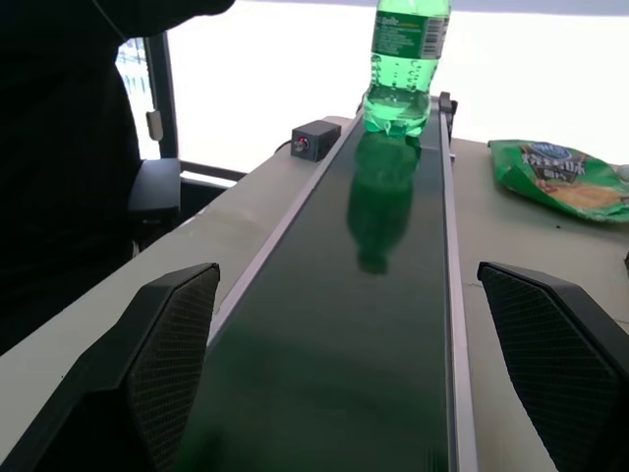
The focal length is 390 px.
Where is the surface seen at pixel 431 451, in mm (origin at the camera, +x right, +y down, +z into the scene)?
(32, 58, 105)

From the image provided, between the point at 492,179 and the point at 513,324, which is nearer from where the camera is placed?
the point at 513,324

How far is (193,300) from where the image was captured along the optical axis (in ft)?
0.275

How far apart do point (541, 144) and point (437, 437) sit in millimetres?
519

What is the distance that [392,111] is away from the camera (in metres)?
0.355

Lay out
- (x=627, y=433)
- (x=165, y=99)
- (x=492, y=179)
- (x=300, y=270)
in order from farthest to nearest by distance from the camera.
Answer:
(x=165, y=99) > (x=492, y=179) > (x=300, y=270) > (x=627, y=433)

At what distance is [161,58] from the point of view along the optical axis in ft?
3.066

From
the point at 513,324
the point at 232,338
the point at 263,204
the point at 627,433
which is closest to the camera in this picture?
the point at 627,433

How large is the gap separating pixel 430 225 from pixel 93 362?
0.187 meters

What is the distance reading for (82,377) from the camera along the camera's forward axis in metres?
0.058

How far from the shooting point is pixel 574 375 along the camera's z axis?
66 mm

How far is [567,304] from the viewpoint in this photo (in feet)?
0.230

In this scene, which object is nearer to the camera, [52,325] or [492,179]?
[52,325]

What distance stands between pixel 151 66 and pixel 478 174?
83.2cm

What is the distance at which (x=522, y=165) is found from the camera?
1.508 ft

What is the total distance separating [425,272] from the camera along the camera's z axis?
17.5 centimetres

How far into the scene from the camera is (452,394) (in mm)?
120

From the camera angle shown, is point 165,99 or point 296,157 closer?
point 296,157

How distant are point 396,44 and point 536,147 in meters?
0.293

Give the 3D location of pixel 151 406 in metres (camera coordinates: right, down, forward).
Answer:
(-0.026, 0.028, 0.063)

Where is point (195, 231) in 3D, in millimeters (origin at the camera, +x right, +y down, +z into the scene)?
(-101, -6, 334)

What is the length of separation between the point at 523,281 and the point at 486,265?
1.8 cm

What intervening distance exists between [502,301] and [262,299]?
0.089 m
